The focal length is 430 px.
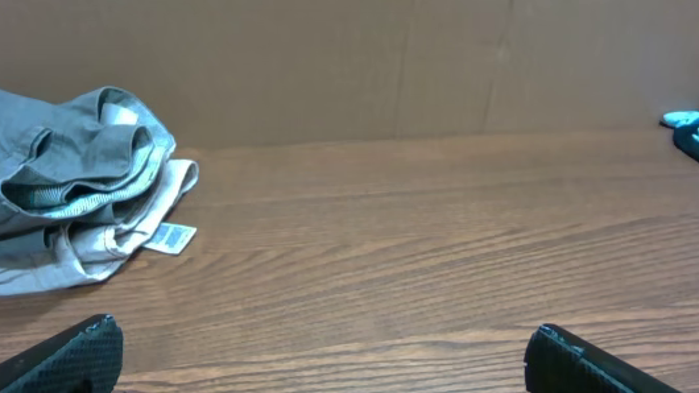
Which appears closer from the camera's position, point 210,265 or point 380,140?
point 210,265

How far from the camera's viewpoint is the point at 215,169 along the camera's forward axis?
0.538 metres

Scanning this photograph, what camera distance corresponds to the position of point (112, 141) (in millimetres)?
395

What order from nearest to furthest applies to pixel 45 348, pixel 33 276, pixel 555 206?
pixel 45 348 → pixel 33 276 → pixel 555 206

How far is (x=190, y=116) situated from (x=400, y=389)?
0.443m

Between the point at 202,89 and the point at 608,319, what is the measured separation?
0.504m

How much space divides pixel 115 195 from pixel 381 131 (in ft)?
1.286

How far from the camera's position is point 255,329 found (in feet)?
1.043

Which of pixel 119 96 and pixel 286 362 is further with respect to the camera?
pixel 119 96

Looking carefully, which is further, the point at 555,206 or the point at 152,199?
the point at 555,206

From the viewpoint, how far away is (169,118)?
0.560 m

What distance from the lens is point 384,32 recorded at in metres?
0.562

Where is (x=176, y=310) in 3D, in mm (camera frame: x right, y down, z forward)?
(-135, 89, 328)

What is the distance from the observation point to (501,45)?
611mm

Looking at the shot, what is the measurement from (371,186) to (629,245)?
0.892ft

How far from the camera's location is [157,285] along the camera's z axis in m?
0.351

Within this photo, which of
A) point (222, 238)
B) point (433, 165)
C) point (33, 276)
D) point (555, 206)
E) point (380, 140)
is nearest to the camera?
point (33, 276)

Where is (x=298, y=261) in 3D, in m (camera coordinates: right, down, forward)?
(-0.047, 0.059, 0.390)

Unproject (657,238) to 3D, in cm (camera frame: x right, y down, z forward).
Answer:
(31.6, 4.3, 45.4)

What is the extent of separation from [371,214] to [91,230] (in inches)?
10.48

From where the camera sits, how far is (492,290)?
370mm

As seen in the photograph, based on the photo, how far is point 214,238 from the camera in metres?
0.412

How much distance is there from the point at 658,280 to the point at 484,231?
0.499 ft
